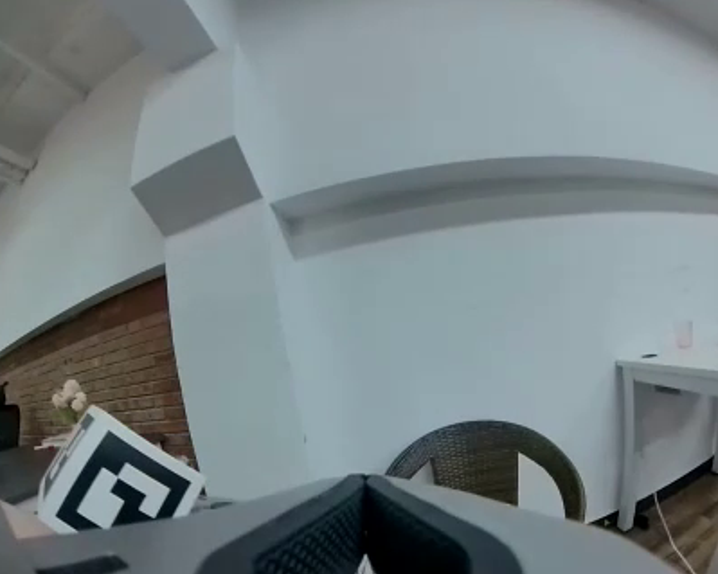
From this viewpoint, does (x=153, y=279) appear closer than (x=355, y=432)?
No

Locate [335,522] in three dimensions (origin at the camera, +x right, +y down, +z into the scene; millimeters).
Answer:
(-8, 75, 67)

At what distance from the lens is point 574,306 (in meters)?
0.831

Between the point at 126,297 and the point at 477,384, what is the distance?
159.5 cm

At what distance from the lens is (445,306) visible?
0.892 m

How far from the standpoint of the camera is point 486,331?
0.856 metres

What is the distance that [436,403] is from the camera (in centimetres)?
82.6

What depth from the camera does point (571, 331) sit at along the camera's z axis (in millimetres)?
814

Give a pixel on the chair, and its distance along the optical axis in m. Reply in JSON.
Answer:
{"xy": [488, 454], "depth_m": 0.690}

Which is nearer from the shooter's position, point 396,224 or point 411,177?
point 411,177

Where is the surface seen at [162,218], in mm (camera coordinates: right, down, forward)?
(-688, -268, 862)

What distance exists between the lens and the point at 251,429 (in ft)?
2.337

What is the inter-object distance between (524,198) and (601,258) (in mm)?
380

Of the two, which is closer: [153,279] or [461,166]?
[461,166]

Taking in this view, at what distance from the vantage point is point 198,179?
79.6 cm

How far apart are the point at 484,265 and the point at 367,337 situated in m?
0.477

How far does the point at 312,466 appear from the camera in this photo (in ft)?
2.205

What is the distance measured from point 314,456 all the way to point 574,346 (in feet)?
3.193
